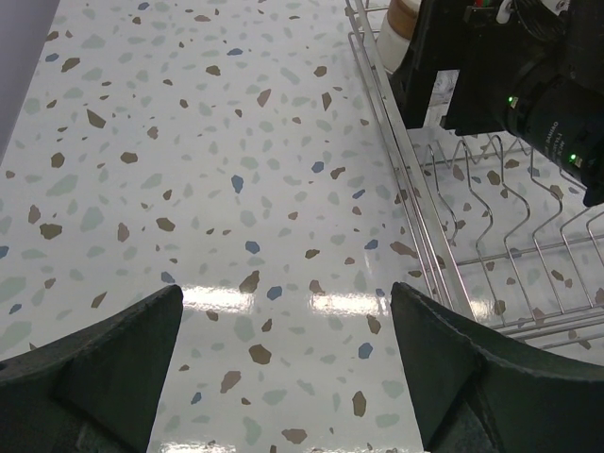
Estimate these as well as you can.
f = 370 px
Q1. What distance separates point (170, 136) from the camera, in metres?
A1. Roughly 0.410 metres

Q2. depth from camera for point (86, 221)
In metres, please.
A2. Roughly 0.371 metres

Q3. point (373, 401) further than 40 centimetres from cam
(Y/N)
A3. N

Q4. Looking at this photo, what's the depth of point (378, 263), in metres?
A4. Roughly 0.369 metres

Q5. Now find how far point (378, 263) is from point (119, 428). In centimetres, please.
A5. Roughly 29.9 centimetres

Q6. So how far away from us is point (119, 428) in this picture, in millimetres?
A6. Roughly 96 millimetres

